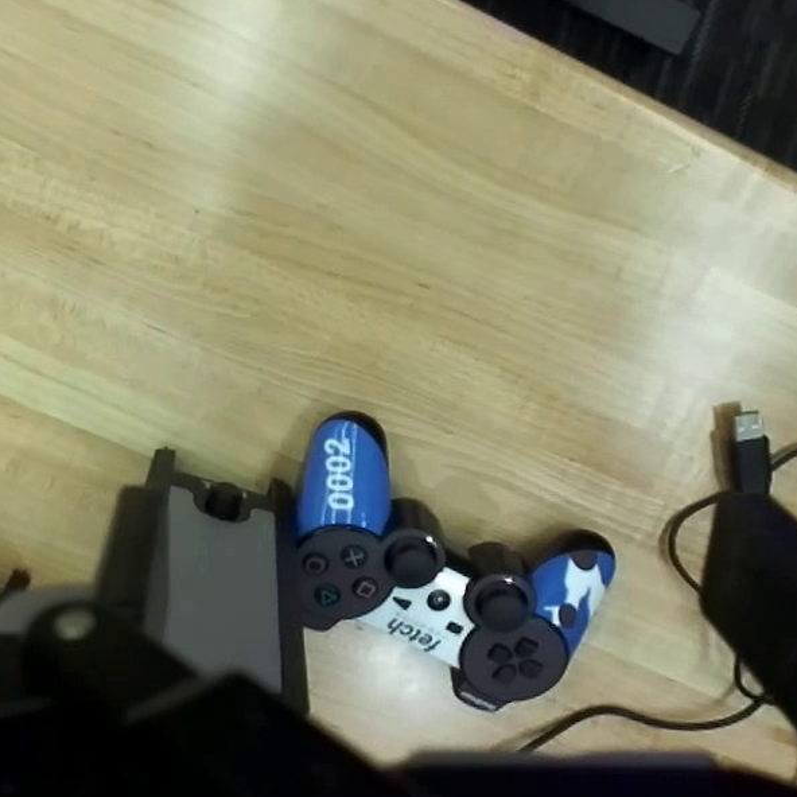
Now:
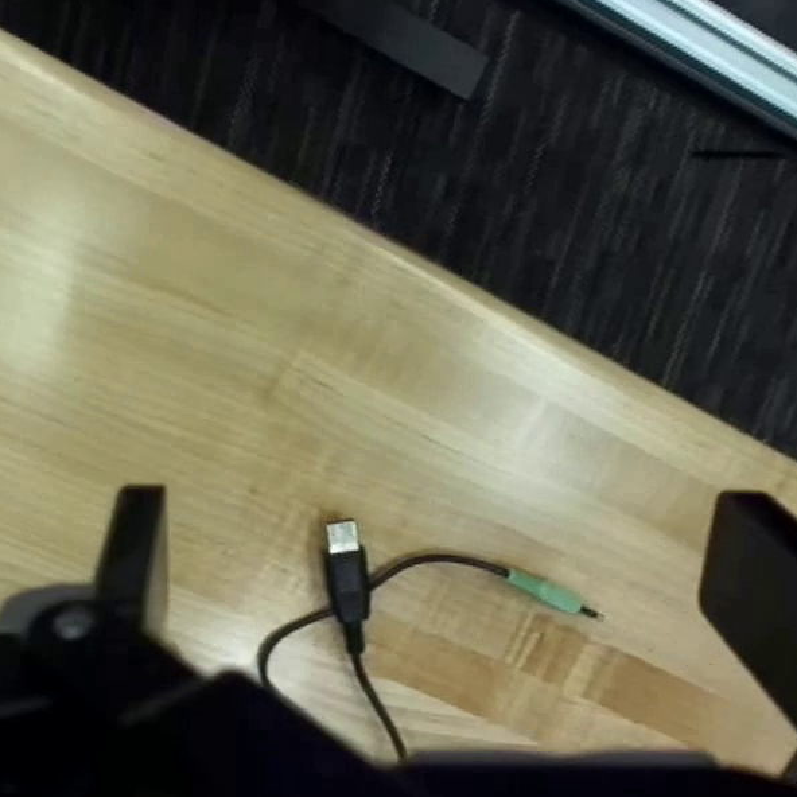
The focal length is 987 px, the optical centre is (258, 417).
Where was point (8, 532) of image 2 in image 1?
[462, 426]
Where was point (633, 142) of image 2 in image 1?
out of view
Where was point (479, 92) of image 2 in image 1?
[689, 47]
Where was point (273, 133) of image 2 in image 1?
hidden
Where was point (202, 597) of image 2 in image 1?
[619, 481]
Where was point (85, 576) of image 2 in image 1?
[521, 463]
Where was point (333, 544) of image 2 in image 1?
[739, 433]
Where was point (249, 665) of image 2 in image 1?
[653, 540]
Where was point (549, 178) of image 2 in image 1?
[758, 129]
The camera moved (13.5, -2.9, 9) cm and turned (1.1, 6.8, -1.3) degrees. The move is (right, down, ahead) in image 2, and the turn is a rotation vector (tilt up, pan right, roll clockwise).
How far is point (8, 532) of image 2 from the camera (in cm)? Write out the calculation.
Same point in image 1: (462, 426)
Lens distortion: small
Without the rotation = (462, 426) rotated by (-1.1, -6.8, 1.3) degrees = (342, 448)
Disparity in x = 342 - 8 = 334 px
Pixels from centre = 342 - 258 = 84 px
Depth = (focal length × move right - pixels from centre × move ahead) / disparity = (987 × 13.5 - 84 × 9) / 334 = (13324.5 - 756) / 334 = 12568.5 / 334 = 37.6 cm
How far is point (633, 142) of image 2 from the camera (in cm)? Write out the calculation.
Same point in image 1: out of view, so can't triangulate
Depth by eye ≈ 139.3 cm
